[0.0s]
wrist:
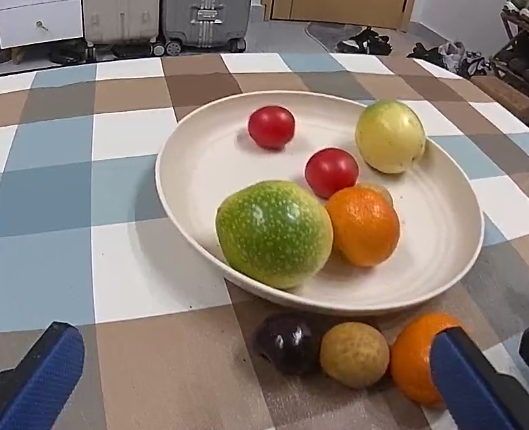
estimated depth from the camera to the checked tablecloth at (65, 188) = 0.277 meters
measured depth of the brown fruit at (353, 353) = 0.180 meters
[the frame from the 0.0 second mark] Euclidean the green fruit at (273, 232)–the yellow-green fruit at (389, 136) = 0.150 meters
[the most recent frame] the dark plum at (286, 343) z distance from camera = 0.185 meters
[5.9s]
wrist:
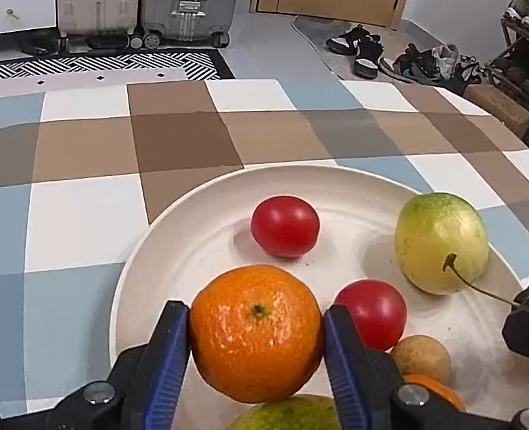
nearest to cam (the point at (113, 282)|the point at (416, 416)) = the point at (416, 416)
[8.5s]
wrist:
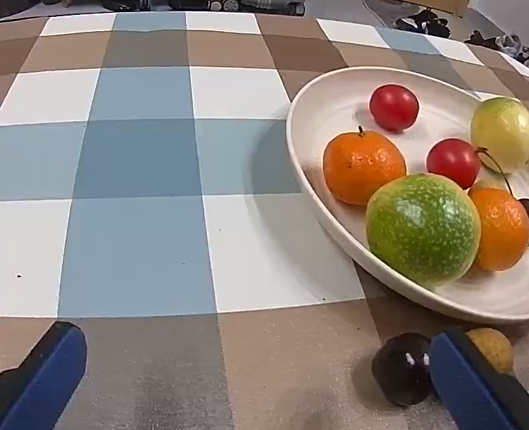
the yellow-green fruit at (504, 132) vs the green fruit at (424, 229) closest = the green fruit
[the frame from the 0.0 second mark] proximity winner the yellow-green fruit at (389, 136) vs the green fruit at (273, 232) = the green fruit
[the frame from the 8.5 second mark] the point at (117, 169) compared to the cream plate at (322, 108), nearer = the point at (117, 169)
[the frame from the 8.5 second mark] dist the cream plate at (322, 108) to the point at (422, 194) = 0.126 meters
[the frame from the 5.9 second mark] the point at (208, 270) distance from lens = 0.216 meters
